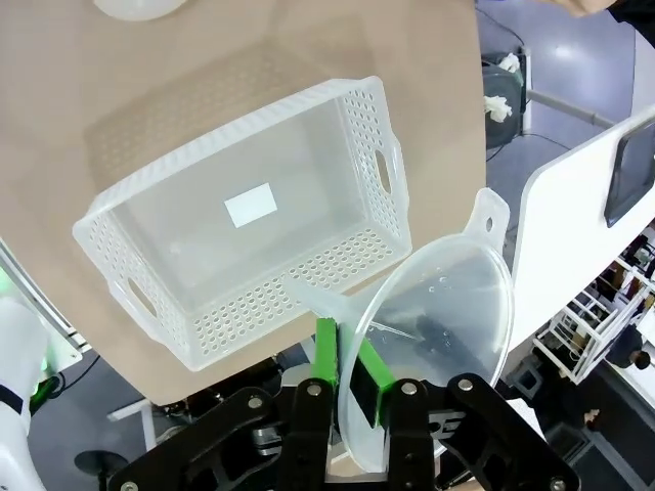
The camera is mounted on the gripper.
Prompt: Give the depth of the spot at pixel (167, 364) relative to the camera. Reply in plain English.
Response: The spot at pixel (167, 364) sits about 45 centimetres away.

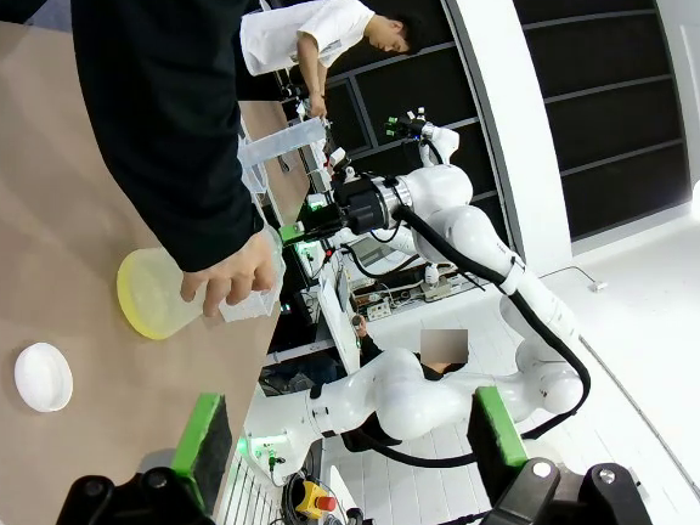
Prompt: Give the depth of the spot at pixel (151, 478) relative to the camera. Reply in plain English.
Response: The spot at pixel (151, 478) sits about 9 centimetres away.

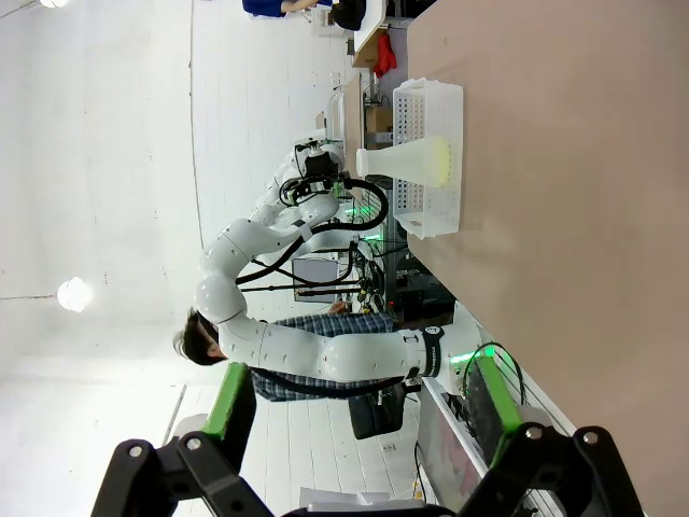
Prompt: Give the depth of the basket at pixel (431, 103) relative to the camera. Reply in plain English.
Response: The basket at pixel (431, 103) sits about 60 centimetres away.

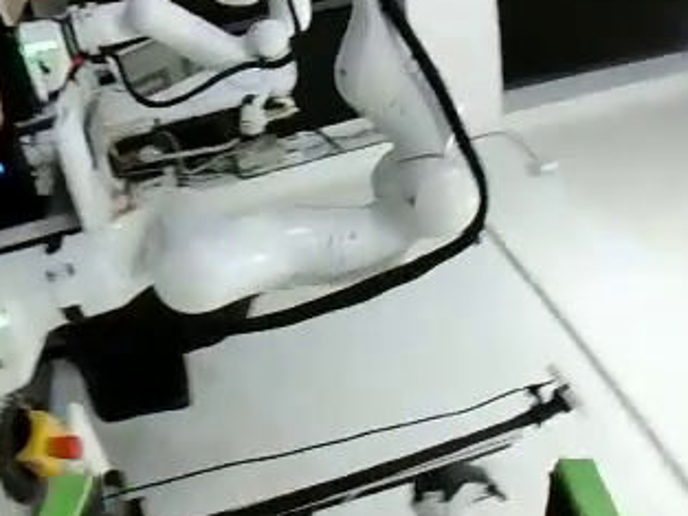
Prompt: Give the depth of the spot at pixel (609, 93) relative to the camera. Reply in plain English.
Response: The spot at pixel (609, 93) sits about 548 centimetres away.

